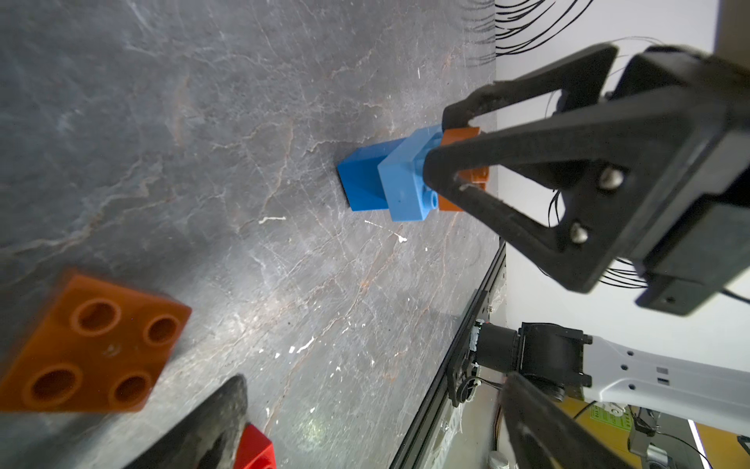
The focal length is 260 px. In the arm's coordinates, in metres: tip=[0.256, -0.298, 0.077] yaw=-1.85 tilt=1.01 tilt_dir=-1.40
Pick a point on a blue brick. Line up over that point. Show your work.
Blue brick: at (358, 168)
Where the gripper would land: (262, 335)
Error right in the picture ≈ 0.057 m
Error up in the picture ≈ 0.084 m
Picture right, in the arm's axes = (cos(yaw), sin(yaw)) = (cos(-1.85), sin(-1.85)) = (-0.276, -0.961)
Picture up, in the arm's axes = (-sin(yaw), cos(yaw)) = (0.961, -0.276)
Move = error right × picture right + error up × picture up = 0.057 × (-0.276, -0.961) + 0.084 × (0.961, -0.276) = (0.065, -0.078) m
New position = tip + move = (0.256, -0.298) + (0.065, -0.078) = (0.321, -0.376) m
Length of the move = √(0.065² + (-0.078)²) = 0.102 m
Already lined up (within 0.02 m)? 0.102 ≥ 0.02, so no
